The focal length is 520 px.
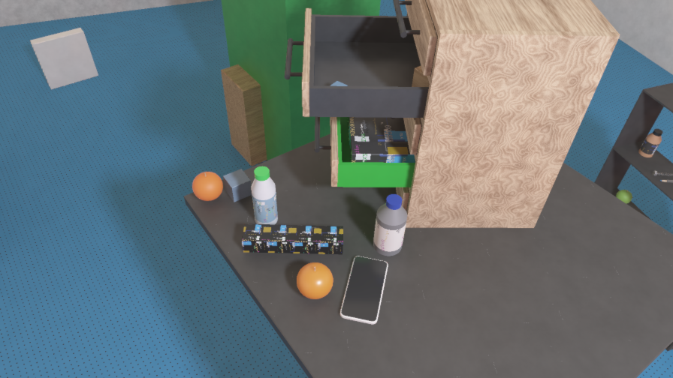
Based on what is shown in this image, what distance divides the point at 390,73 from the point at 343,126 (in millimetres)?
206

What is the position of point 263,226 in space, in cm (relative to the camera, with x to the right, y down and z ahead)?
(-15.1, 7.8, 106.8)

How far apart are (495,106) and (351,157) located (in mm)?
298

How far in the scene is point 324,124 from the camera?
2.413 metres

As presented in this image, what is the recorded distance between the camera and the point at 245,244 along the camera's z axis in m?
1.049

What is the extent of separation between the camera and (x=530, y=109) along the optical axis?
0.914 metres

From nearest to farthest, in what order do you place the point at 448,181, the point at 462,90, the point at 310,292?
the point at 462,90 < the point at 310,292 < the point at 448,181

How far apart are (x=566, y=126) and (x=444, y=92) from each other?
0.247m

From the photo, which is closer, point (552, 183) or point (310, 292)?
point (310, 292)

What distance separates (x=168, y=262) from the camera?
221.8 centimetres

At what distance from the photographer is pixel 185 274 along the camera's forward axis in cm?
217.5

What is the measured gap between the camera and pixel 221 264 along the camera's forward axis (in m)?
2.217

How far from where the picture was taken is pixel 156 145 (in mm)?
2763

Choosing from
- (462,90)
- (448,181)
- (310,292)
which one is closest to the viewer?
(462,90)

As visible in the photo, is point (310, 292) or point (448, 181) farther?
point (448, 181)

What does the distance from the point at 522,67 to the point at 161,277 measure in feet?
5.778

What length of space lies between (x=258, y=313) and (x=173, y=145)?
1162 mm

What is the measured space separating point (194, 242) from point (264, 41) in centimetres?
92.7

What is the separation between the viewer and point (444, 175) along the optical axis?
102.3cm

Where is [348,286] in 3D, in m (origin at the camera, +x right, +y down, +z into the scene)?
(0.024, 0.190, 1.004)

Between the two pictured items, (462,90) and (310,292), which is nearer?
(462,90)

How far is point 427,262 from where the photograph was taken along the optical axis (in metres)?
1.063

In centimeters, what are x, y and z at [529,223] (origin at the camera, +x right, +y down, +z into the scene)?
(42.0, 7.4, 112.7)
